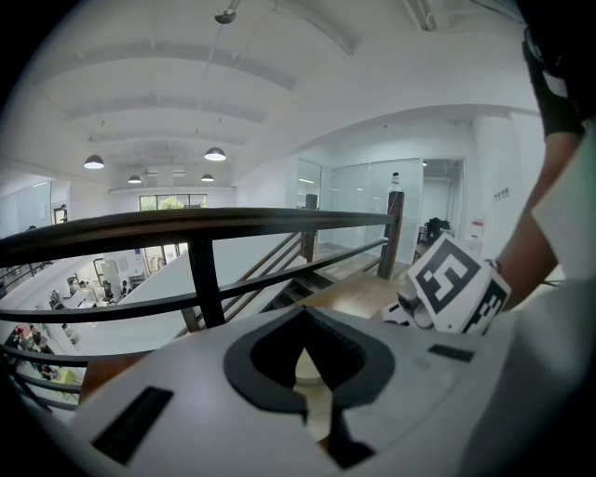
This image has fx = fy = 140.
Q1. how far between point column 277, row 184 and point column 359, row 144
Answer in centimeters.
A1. about 252.4 cm

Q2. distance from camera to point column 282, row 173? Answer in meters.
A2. about 3.219 m

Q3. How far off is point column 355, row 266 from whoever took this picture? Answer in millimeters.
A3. about 2794 mm

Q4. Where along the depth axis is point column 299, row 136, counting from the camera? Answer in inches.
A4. about 89.8 in

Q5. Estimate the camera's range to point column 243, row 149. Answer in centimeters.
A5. about 456.0 cm

